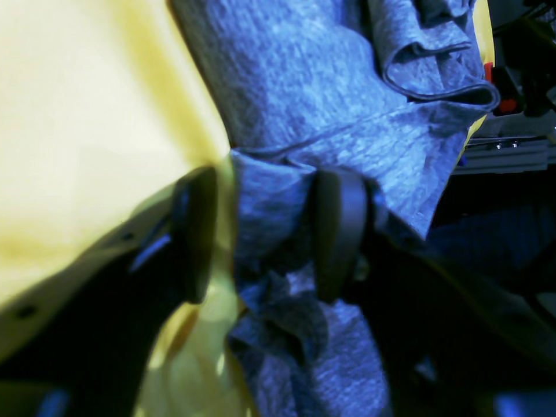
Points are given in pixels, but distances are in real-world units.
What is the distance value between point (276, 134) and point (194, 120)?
0.088ft

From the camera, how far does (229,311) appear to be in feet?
0.392

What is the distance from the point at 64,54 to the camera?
3.22 inches

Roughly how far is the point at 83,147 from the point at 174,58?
0.038 meters

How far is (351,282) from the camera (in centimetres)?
9.0

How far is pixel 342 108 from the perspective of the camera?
11.7 centimetres

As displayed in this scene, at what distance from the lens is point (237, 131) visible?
10.5cm

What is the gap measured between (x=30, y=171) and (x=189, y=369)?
0.082 meters

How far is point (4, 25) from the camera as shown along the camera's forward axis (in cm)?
7.3

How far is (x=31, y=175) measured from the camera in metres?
0.077

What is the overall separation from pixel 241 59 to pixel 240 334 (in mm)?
97

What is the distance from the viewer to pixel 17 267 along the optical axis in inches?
3.02

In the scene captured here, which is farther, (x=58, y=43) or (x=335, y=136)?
(x=335, y=136)

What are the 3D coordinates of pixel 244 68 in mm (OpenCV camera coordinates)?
(-10, -42, 95)

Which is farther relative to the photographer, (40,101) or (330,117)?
(330,117)

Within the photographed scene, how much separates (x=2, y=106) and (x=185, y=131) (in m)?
0.045

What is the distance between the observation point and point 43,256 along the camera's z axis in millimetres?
80

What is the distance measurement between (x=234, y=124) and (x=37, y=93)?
0.053m

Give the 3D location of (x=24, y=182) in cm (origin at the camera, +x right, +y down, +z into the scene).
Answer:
(-6.2, -0.6, 7.6)

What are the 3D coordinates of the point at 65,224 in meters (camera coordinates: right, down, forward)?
(-0.057, 0.004, 0.083)
